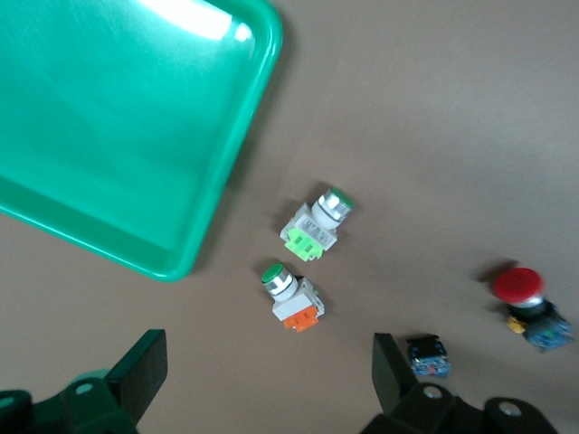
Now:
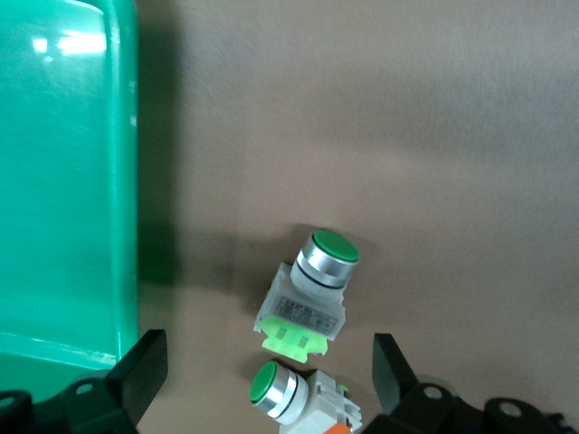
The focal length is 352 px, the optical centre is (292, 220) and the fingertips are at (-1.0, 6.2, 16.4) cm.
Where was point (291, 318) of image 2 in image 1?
[307, 232]
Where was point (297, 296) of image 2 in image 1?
[313, 220]
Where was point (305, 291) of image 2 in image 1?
[319, 218]
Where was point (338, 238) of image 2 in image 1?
[344, 195]
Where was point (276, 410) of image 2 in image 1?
[276, 290]
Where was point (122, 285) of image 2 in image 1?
[217, 185]
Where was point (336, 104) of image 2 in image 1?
[364, 121]
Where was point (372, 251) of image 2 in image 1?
[359, 208]
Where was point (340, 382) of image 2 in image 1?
[315, 288]
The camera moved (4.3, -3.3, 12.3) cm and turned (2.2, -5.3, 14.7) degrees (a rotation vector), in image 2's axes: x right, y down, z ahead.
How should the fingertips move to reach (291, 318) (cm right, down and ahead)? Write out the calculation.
Match in image 1: (307, 232)
Lens distortion: small
With the camera's turn undone = (307, 232) rotated by (-2.2, 5.3, -14.7) degrees = (344, 237)
Shift in y = 237 - 318 = -81 px
Pixels from centre = 237 - 220 = 17 px
Depth = (focal length * move down - pixels from centre * move ahead) / shift = (352 * (-3.3) - 17 * 12.3) / (-81) = (-1161.6 - 209.1) / (-81) = -1370.7 / (-81) = 16.9 cm
Right of the camera = (x - centre x) * depth / focal length = (291 - 292) * 16.9 / 352 = 0.0 cm
Down from the camera = (y - centre y) * depth / focal length = (318 - 220) * 16.9 / 352 = 4.7 cm
From the fingertips = (right, down, depth) - fingertips = (0.0, 4.7, 16.9) - (-1.0, 6.2, 16.4) = (1.0, -1.5, 0.5) cm
Would closing now pinch that exact spot? maybe
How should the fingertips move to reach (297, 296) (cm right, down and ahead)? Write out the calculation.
Match in image 1: (313, 220)
Lens distortion: small
With the camera's turn undone = (313, 220) rotated by (-2.2, 5.3, -14.7) degrees = (347, 224)
Shift in y = 224 - 296 = -72 px
Pixels from centre = 224 - 220 = 4 px
Depth = (focal length * move down - pixels from centre * move ahead) / shift = (352 * (-3.3) - 4 * 12.3) / (-72) = (-1161.6 - 49.2) / (-72) = -1210.8 / (-72) = 16.8 cm
Right of the camera = (x - centre x) * depth / focal length = (297 - 292) * 16.8 / 352 = 0.2 cm
Down from the camera = (y - centre y) * depth / focal length = (296 - 220) * 16.8 / 352 = 3.6 cm
From the fingertips = (right, down, depth) - fingertips = (0.2, 3.6, 16.8) - (-1.0, 6.2, 16.4) = (1.2, -2.6, 0.4) cm
Would closing now pinch that exact spot? no
